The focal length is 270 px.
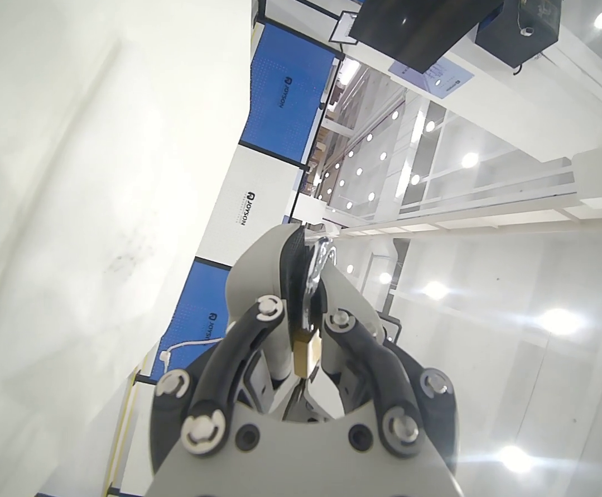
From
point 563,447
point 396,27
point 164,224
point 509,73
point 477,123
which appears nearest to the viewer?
point 164,224

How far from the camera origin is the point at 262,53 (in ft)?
10.386

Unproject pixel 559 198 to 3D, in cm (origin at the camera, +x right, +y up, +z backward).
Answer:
(456.3, 88.8, -433.4)

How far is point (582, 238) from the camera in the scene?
467.2 cm

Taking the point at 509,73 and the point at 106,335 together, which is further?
the point at 509,73

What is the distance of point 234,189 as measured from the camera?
3.238 metres

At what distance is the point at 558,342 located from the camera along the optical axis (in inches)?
189.19

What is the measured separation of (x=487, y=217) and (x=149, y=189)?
288.34 inches

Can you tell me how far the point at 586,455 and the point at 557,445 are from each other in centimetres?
53.1

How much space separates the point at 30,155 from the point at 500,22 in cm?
352.2

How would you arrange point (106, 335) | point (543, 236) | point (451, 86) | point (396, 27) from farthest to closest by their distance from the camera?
point (543, 236) → point (451, 86) → point (396, 27) → point (106, 335)

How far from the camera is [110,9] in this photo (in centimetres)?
12.5

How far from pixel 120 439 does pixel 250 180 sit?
150.01 inches

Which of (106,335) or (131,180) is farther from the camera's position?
(106,335)

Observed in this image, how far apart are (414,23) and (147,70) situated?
105.53 inches

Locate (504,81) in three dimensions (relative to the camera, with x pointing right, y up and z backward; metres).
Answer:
(2.310, 1.908, -2.832)

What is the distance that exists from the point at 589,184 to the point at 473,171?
3.974 metres

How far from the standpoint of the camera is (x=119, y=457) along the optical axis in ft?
11.308

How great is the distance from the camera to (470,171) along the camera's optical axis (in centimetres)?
705.9

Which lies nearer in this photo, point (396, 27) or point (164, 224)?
point (164, 224)

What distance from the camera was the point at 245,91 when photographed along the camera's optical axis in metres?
0.538

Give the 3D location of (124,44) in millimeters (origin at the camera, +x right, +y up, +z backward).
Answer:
(-101, 116, -147)

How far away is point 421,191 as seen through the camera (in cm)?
873.5
